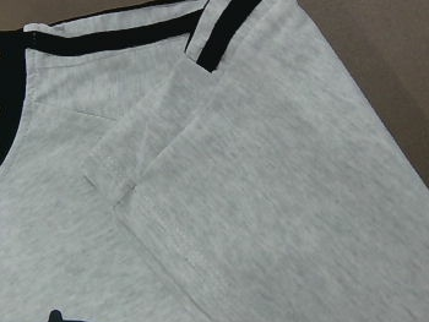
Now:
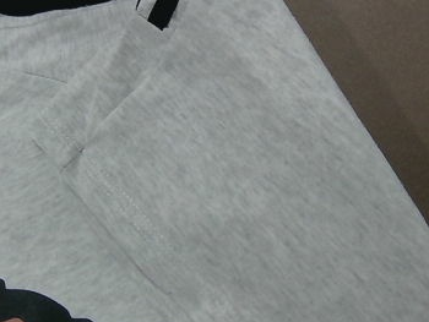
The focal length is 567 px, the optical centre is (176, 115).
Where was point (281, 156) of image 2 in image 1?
[332, 195]
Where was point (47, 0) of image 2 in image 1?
[95, 41]
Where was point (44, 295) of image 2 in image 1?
out of view
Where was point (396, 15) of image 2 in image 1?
out of view
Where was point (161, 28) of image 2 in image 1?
[210, 71]
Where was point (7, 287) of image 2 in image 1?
[64, 318]
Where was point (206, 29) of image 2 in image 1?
[255, 73]
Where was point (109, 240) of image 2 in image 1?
[164, 274]
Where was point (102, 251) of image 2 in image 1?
[156, 285]
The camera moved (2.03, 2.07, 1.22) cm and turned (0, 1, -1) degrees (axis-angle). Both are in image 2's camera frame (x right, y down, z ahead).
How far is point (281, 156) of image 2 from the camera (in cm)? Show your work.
In image 1: (332, 195)
Lens distortion: small
With the camera's turn undone = (332, 195) rotated by (0, -1, 1) degrees = (320, 197)
Disparity in y = 197 − 156 = 41 px
Pixels from centre = 197 − 115 = 82 px
Depth = (focal length × move down − pixels from centre × move ahead) / disparity = (567 × 2.07 − 82 × 1.22) / 41 = (1173.69 − 100.04) / 41 = 1073.65 / 41 = 26.2 cm
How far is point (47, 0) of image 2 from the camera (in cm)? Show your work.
In image 1: (95, 41)
Lens distortion: small
With the camera's turn undone = (95, 41) rotated by (0, -1, 1) degrees = (86, 39)
Disparity in x = 86 − 47 = 39 px
Pixels from centre = 86 − 176 = -90 px
Depth = (focal length × move right − pixels from centre × move ahead) / disparity = (567 × 2.03 − (-90) × 1.22) / 39 = (1151.01 − (-109.8)) / 39 = 1260.81 / 39 = 32.3 cm
